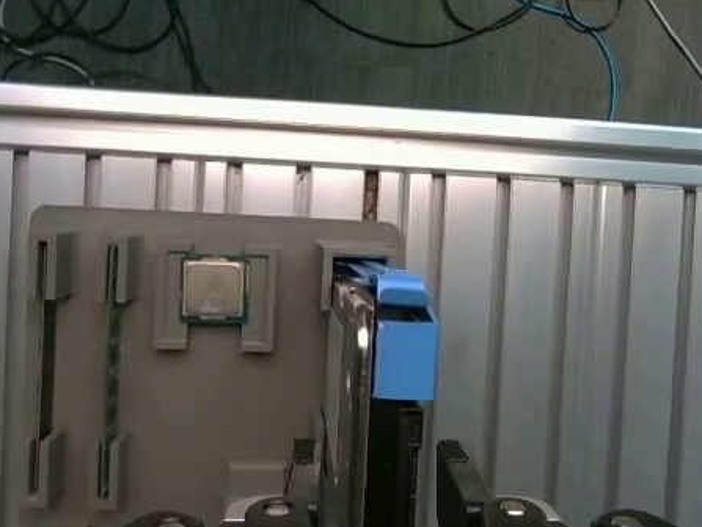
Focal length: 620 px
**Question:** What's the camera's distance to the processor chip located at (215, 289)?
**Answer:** 33.8 cm

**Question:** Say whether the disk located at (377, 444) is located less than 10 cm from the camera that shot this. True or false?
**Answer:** False

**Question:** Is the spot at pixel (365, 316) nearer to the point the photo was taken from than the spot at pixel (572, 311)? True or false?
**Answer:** True

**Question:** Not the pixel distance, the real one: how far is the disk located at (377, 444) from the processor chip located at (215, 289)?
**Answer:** 15.7 cm

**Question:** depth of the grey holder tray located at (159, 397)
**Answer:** 34.9 cm

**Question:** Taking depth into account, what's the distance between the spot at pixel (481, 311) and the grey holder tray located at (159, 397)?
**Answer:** 19.3 cm

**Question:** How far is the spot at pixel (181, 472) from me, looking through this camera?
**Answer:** 35.3 cm

